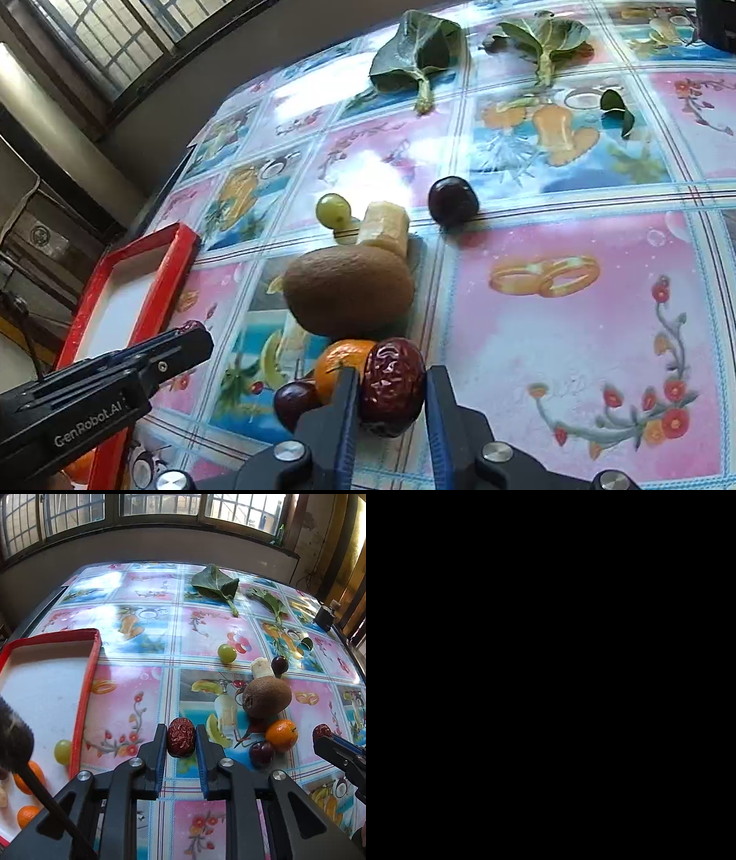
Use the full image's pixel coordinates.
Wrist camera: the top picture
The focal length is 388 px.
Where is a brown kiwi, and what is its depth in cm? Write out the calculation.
Pixel: (349, 291)
Edges: (282, 296), (414, 290)
Size in the image = √((414 - 282)² + (296 - 290)²) = 132 px
Physical size ≈ 6.3 cm
Depth = focal length · physical size / size in the image = 388 · 6.3 / 132 = 18.5 cm
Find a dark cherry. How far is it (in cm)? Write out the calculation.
Pixel: (453, 203)
Edges: (437, 180), (466, 225)
Size in the image = √((466 - 437)² + (225 - 180)²) = 54 px
Physical size ≈ 2.9 cm
Depth = focal length · physical size / size in the image = 388 · 2.9 / 54 = 20.8 cm
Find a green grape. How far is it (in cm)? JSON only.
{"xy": [333, 211], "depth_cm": 24.1}
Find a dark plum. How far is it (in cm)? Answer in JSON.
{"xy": [295, 403], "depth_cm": 16.3}
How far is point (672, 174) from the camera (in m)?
0.165
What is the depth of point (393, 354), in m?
0.121
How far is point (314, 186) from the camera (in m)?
0.300
